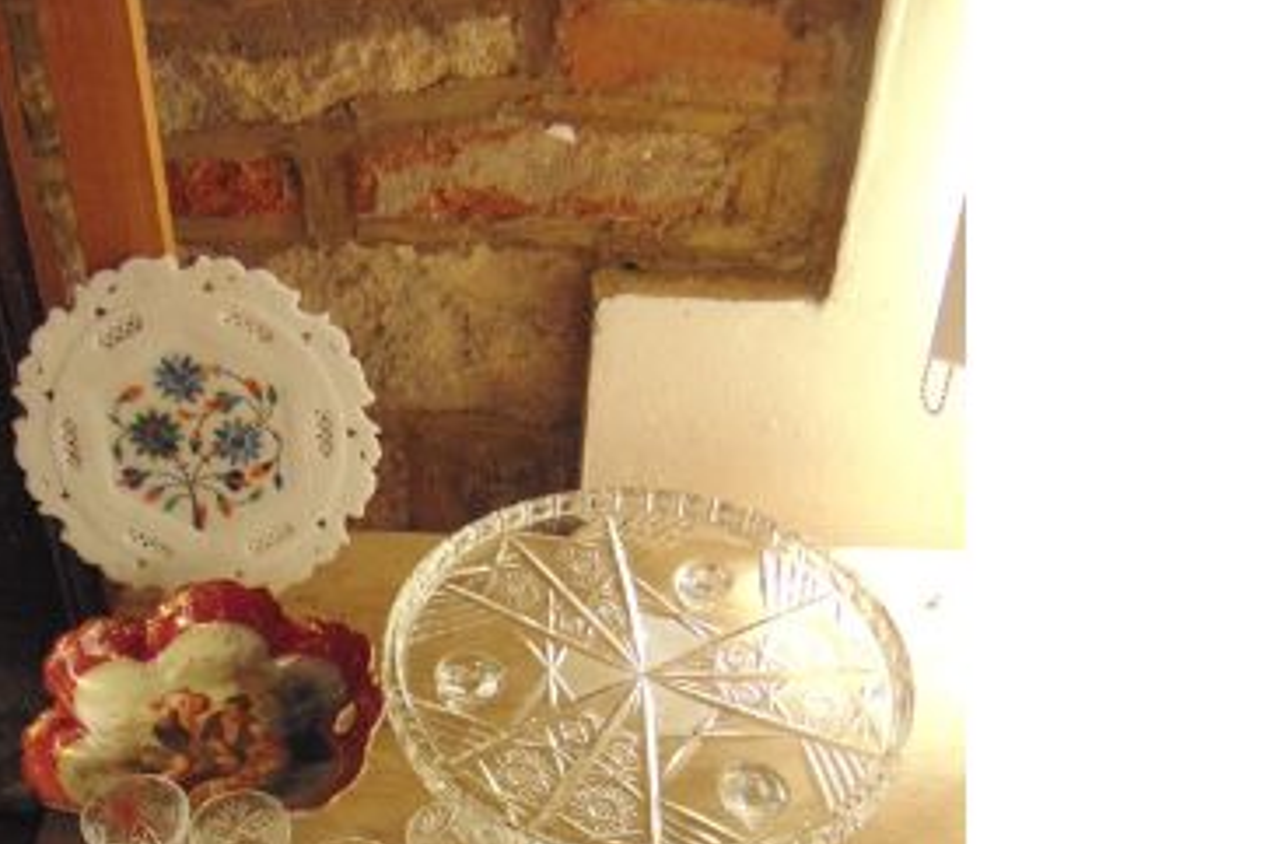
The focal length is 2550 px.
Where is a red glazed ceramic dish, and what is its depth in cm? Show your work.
Location: (204, 702)
Endpoints: (29, 726), (379, 691)
Apparent span = √((379 − 29)² + (726 − 691)²) = 352 px
Actual span ≈ 19.2 cm
Depth = focal length × actual span ÷ apparent span = 2550 × 19.2 ÷ 352 = 139.1 cm
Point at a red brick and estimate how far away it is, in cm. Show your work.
Location: (544, 176)
Endpoints: (351, 176), (729, 173)
Apparent span = √((729 − 351)² + (176 − 173)²) = 378 px
Actual span ≈ 22.2 cm
Depth = focal length × actual span ÷ apparent span = 2550 × 22.2 ÷ 378 = 149.8 cm
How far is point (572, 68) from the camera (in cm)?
144.3
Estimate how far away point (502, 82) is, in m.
1.451
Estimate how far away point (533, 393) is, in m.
1.616
